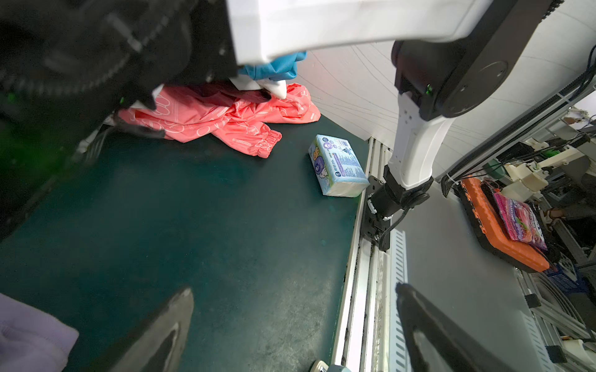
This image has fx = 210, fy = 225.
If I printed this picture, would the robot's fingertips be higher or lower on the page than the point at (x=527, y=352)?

higher

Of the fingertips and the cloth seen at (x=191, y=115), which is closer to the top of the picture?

the cloth seen at (x=191, y=115)

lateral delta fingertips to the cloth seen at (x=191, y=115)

left 19.3 centimeters

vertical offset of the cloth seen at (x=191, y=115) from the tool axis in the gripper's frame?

up 1.4 centimeters

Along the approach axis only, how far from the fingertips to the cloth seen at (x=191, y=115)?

34.9 centimeters

